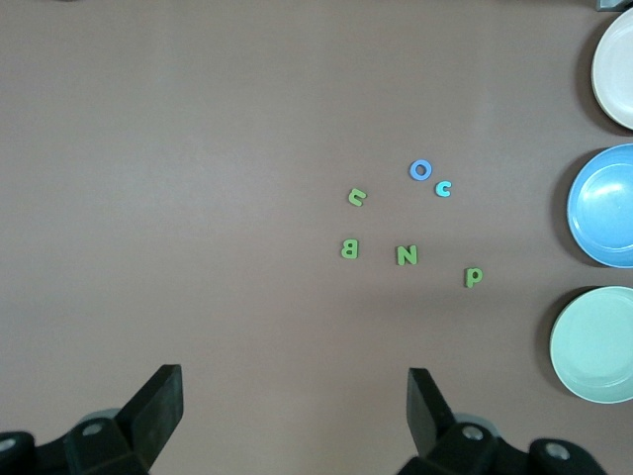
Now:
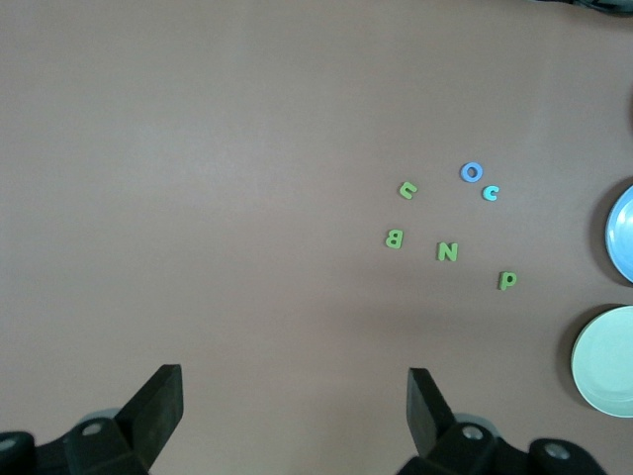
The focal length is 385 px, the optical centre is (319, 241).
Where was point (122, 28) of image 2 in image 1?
[39, 67]
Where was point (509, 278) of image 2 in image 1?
[475, 274]
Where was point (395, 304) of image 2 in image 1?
[360, 315]
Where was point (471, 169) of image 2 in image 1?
[419, 167]
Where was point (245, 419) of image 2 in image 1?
[223, 451]
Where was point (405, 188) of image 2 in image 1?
[353, 195]
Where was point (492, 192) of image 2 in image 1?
[444, 188]
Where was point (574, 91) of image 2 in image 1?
[515, 72]
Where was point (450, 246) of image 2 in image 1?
[409, 249]
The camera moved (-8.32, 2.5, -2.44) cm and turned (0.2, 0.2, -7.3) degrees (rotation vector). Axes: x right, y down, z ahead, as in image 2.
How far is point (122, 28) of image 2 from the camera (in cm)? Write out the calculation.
Same point in image 1: (39, 67)
Lens distortion: small
Corrected for the turn = (39, 67) rotated by (-0.2, -0.2, 7.3) degrees = (62, 34)
Shift in x = 62 - 122 = -60 px
Pixels from centre = 62 - 319 = -257 px
Depth = (focal length * move right - pixels from centre * move ahead) / shift = (385 * (-8.32) - (-257) * (-2.44)) / (-60) = (-3203.2 - 627.08) / (-60) = -3830.28 / (-60) = 63.8 cm
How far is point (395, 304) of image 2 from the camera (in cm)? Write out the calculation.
Same point in image 1: (360, 315)
Lens distortion: small
Corrected for the turn = (360, 315) rotated by (-0.2, -0.2, 7.3) degrees = (349, 321)
Shift in x = 349 - 395 = -46 px
Pixels from centre = 349 - 319 = 30 px
Depth = (focal length * move right - pixels from centre * move ahead) / shift = (385 * (-8.32) - 30 * (-2.44)) / (-46) = (-3203.2 - (-73.2)) / (-46) = -3130 / (-46) = 68.0 cm
